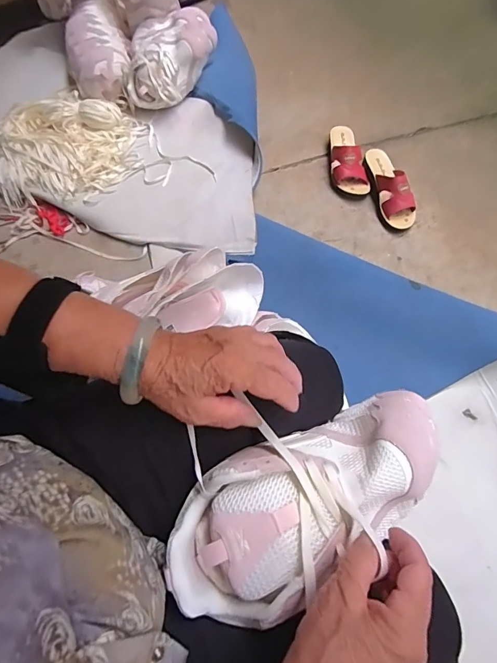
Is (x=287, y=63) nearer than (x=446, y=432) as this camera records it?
No

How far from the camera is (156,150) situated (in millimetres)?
1007

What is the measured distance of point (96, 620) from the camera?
26.7 centimetres

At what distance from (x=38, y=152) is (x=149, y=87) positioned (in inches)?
12.11

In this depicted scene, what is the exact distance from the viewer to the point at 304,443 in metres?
0.366

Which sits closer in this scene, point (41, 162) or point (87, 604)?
point (87, 604)

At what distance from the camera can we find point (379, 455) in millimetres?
335

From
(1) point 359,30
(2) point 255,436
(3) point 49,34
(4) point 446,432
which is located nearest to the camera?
(2) point 255,436

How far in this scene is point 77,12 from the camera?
3.327 feet

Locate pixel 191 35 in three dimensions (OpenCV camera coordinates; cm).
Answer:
(-14.1, -72.6, 94.9)

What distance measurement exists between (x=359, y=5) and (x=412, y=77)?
0.375 m

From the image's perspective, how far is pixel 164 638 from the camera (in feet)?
0.956

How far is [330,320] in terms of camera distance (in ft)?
2.753

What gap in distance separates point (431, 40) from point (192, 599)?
1534 mm

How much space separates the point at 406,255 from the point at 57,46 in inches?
44.48

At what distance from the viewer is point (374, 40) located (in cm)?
119.3

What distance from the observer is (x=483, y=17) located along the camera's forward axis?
1.235 m

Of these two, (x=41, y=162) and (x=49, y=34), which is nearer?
(x=41, y=162)

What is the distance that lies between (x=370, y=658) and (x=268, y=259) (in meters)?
0.731

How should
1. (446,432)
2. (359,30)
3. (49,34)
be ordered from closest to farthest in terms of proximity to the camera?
1. (446,432)
2. (49,34)
3. (359,30)

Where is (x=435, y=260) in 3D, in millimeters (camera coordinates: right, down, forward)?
(425, -164, 893)

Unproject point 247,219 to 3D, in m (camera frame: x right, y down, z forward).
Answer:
(-0.001, -0.253, 0.895)

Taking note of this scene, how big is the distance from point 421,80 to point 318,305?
81.2 centimetres
